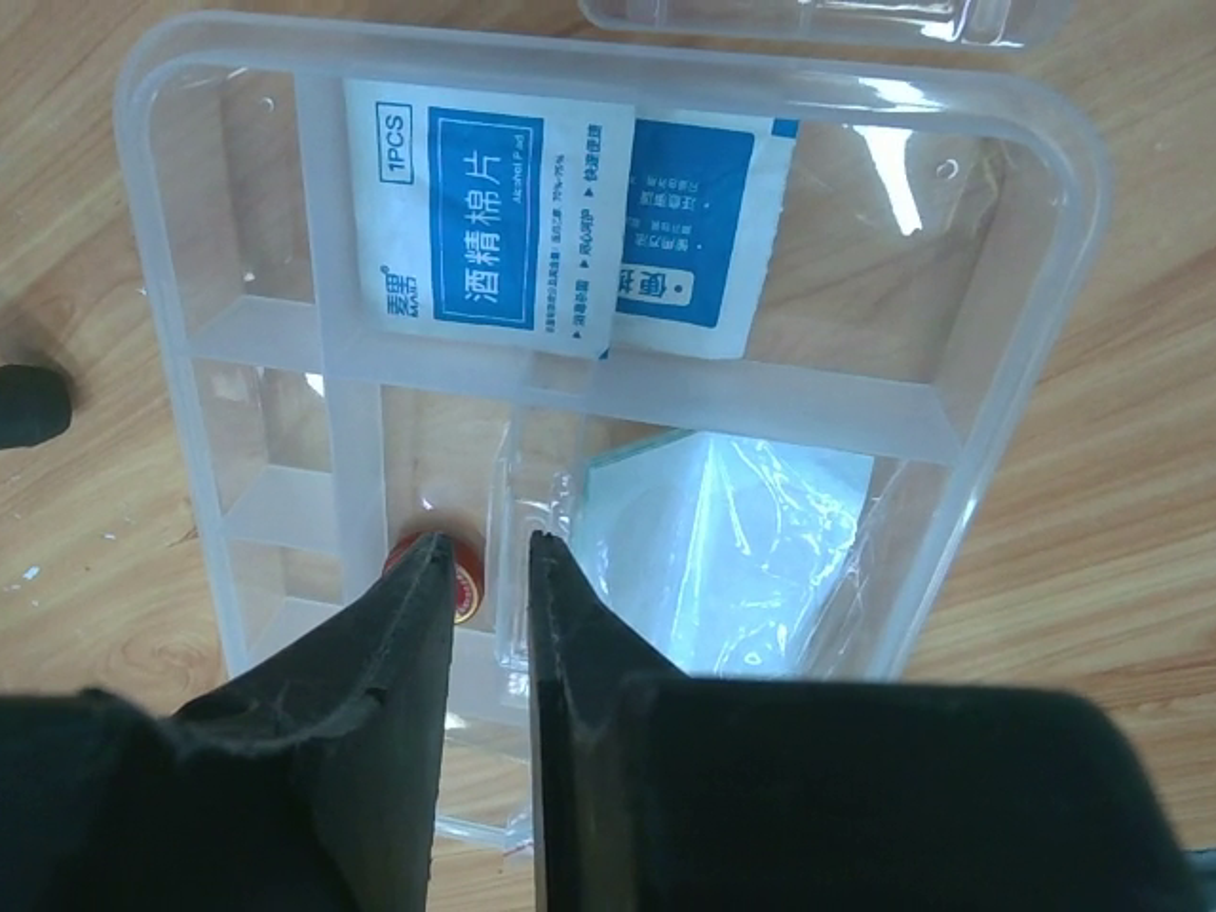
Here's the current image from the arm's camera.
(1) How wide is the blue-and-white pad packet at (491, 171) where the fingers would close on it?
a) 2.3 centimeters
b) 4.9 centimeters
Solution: b)
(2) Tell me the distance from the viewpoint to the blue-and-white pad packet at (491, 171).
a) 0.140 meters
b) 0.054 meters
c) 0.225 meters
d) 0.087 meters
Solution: a)
